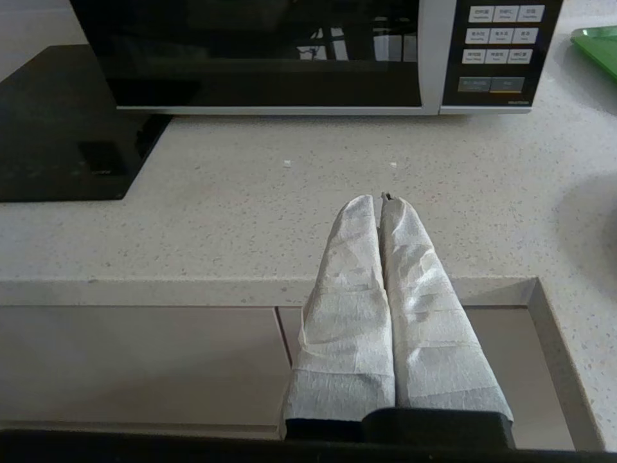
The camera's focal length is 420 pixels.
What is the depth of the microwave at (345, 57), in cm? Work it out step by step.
True span ≈ 47.2 cm
Endpoints: (96, 57), (545, 57)
Apparent span = 545 − 96 = 449 px
Depth = focal length × true span / apparent span = 420 × 47.2 / 449 = 44.2 cm
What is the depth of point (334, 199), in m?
0.389
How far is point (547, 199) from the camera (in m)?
0.374
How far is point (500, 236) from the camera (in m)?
0.348
